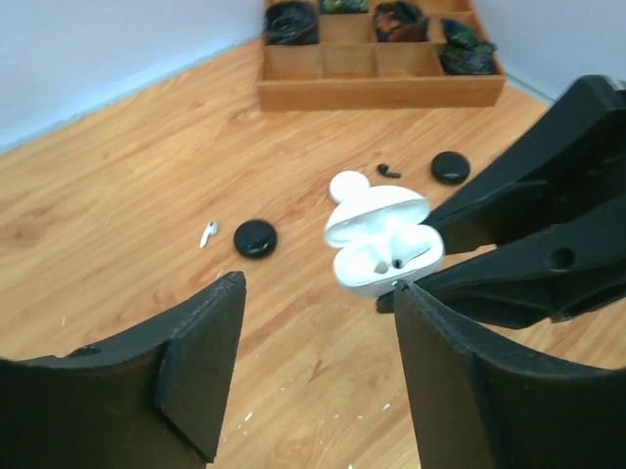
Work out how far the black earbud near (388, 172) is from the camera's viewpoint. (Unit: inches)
roughly 19.3 in

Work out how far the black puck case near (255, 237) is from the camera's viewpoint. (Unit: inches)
roughly 16.6 in

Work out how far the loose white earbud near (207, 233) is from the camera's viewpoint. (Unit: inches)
roughly 17.4 in

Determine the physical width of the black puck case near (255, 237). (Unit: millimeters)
roughly 49 mm

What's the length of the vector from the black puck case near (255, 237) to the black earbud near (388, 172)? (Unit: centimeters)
roughly 19.2 cm

